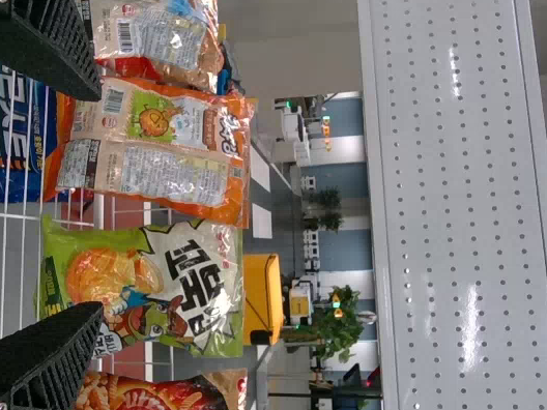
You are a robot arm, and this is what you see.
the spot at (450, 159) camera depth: 18 inches
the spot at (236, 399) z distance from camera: 18 inches
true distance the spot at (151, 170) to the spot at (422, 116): 12 inches
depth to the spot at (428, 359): 18 inches
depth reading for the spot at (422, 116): 19 inches
